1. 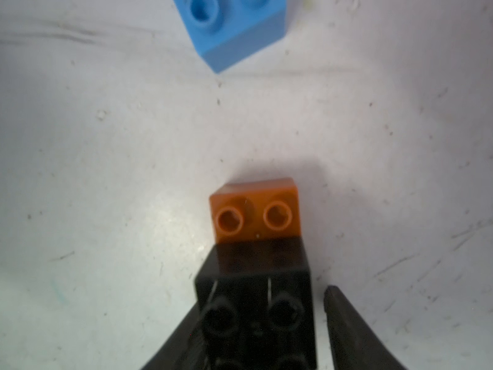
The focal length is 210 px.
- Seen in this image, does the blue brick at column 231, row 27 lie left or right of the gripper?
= left
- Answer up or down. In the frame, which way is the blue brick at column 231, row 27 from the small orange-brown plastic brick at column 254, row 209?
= up
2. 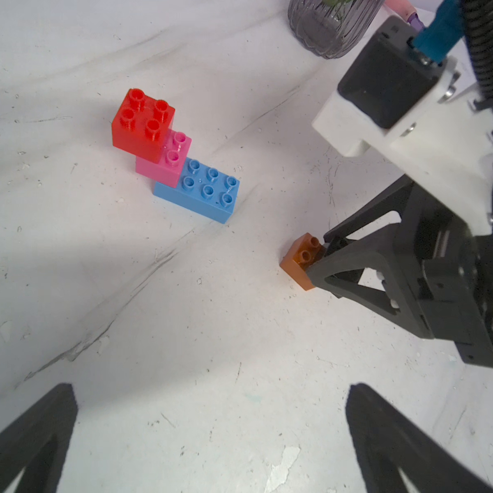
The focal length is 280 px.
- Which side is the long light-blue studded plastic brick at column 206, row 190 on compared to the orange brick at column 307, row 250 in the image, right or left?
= left
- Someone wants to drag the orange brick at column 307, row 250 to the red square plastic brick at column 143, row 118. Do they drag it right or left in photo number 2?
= left
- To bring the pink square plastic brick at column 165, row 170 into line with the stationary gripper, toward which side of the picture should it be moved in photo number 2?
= right
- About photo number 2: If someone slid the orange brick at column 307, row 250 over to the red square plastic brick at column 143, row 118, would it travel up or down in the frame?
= up
